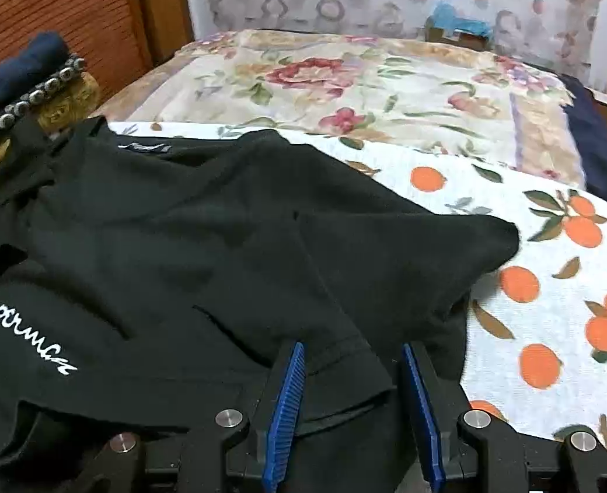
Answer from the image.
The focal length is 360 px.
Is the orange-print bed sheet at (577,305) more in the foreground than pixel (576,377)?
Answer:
Nope.
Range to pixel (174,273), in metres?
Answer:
About 0.173 m.
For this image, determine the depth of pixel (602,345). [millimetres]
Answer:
I'd estimate 128 mm.
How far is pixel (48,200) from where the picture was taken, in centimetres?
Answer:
Roughly 21.2 cm from the viewpoint.
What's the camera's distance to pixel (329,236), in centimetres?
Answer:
16.4 cm or so.
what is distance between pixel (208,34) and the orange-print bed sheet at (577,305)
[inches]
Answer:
Around 88.1 in.
